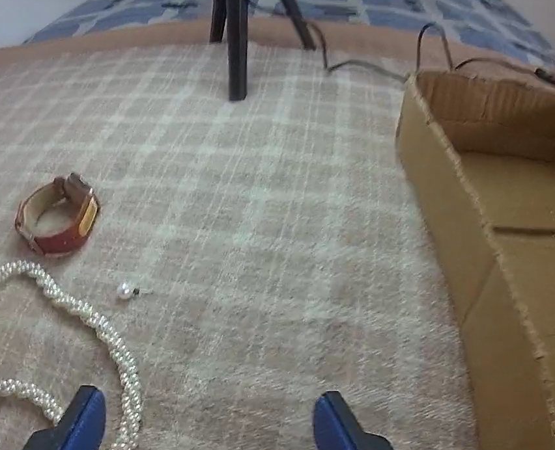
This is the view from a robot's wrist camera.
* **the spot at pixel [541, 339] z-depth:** 18.0 centimeters
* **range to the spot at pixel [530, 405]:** 11.2 centimeters
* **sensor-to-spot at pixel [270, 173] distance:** 26.9 centimeters
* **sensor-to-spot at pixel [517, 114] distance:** 26.3 centimeters
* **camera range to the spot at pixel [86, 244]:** 22.9 centimeters
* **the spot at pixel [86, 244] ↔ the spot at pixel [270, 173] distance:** 12.8 centimeters
